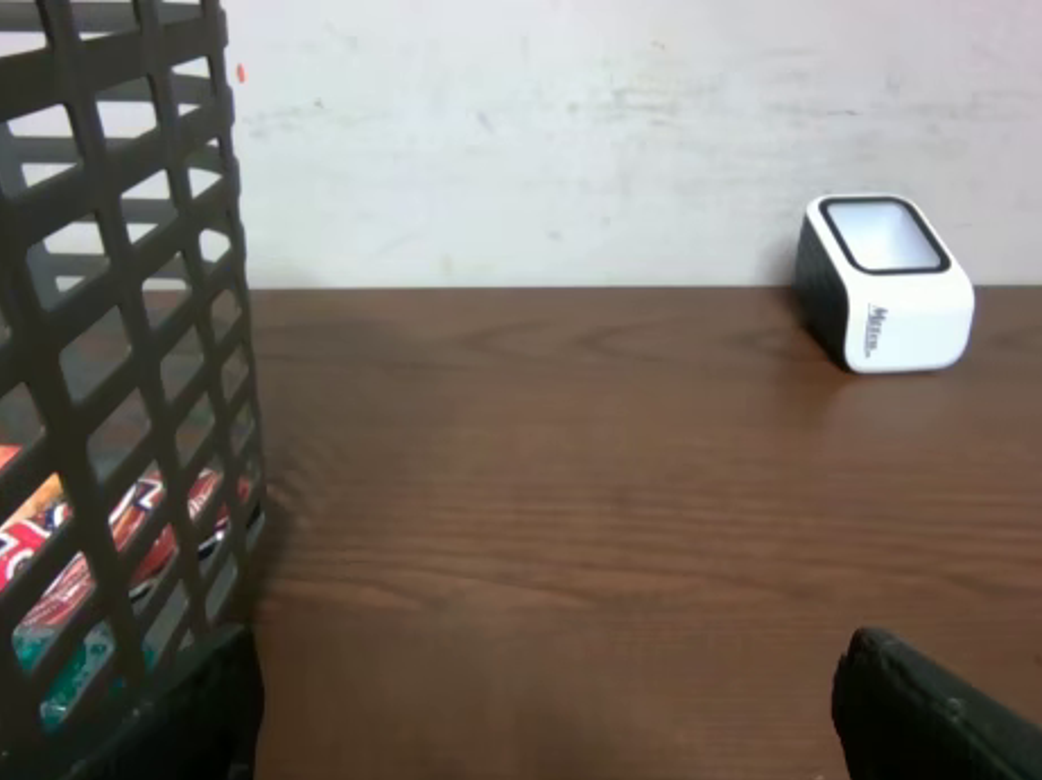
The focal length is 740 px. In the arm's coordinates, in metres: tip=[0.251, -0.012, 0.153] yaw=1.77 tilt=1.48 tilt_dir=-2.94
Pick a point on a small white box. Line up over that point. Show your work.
Small white box: at (882, 283)
Going straight down, the gripper lands: below the picture
Gap right in the picture ≈ 0.213 m
Gap up in the picture ≈ 0.371 m
Picture right, in the arm's axes = (cos(yaw), sin(yaw)) = (cos(1.77), sin(1.77)) = (-0.198, 0.980)
Picture up, in the arm's axes = (-sin(yaw), cos(yaw)) = (-0.980, -0.198)
Move = gap right × picture right + gap up × picture up = 0.213 × (-0.198, 0.980) + 0.371 × (-0.980, -0.198) = (-0.406, 0.135) m
Goal = tip + move = (0.251, -0.012) + (-0.406, 0.135) = (-0.155, 0.123) m
Length of the move = √((-0.406)² + 0.135²) = 0.428 m
Lined up to begin with (within 0.02 m)? 0.428 ≥ 0.02, so no
